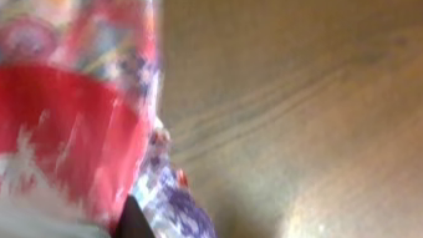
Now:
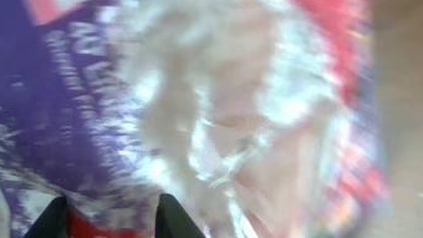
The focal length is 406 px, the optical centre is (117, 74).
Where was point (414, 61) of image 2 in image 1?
[280, 127]
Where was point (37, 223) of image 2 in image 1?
on the gripper
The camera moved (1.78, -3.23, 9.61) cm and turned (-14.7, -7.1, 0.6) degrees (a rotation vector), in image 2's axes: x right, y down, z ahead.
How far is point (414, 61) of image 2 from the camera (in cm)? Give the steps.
Same point in image 1: (280, 127)
Lens distortion: too large to triangulate
Estimated depth ~ 19.3 cm
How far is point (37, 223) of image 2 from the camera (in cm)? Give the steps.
Same point in image 1: it moves with the camera, so can't triangulate
Estimated depth ~ 7.8 cm
